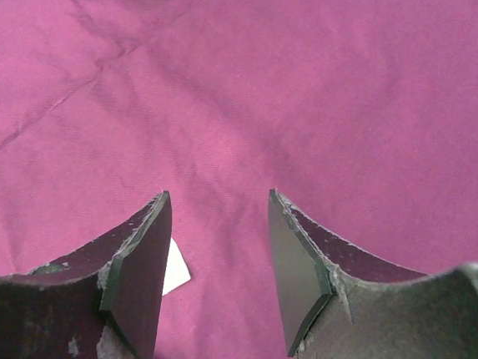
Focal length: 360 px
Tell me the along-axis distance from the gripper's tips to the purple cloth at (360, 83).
15.7 cm.

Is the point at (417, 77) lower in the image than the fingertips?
No.

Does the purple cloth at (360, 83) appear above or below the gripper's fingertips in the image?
Above.

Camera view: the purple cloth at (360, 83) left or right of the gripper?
Right.

